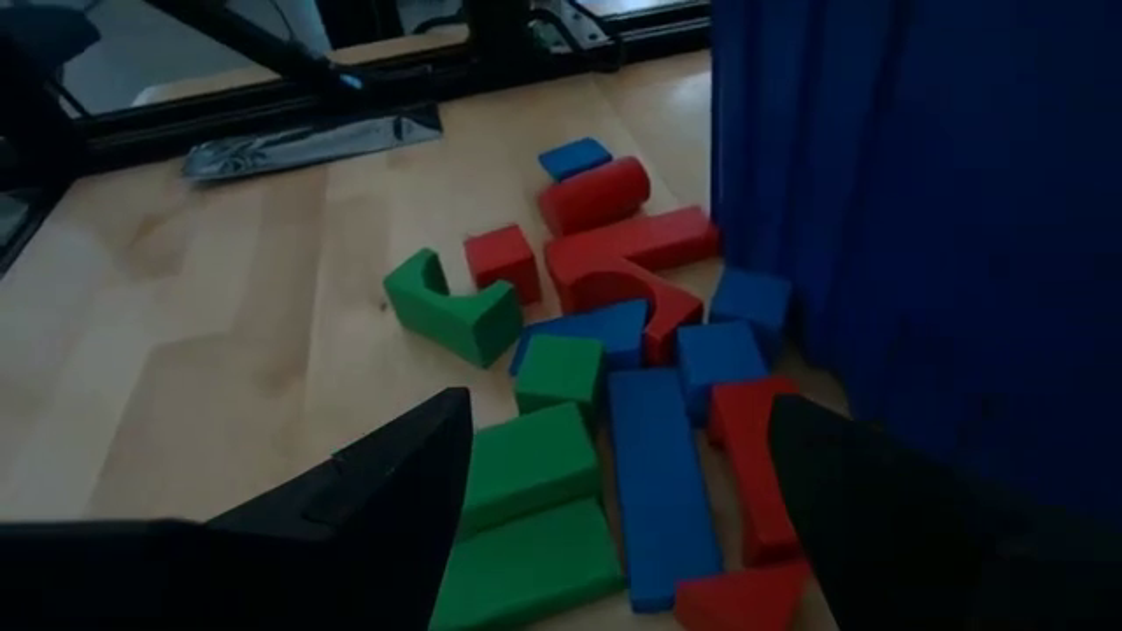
**Question:** Grasp planning: width of the blue block at 672,549?
(a) 0.046m
(b) 0.029m
**Answer:** (b) 0.029m

**Question:** Please report the distance between the lens and the blue block at 672,549.
(a) 0.056m
(b) 0.083m
(c) 0.183m
(d) 0.123m
**Answer:** (c) 0.183m

**Question:** How far back from the lens is the small green block at 474,323?
(a) 0.110m
(b) 0.248m
(c) 0.373m
(d) 0.165m
**Answer:** (b) 0.248m

**Question:** length the blue block at 672,549 please
(a) 0.080m
(b) 0.114m
**Answer:** (a) 0.080m

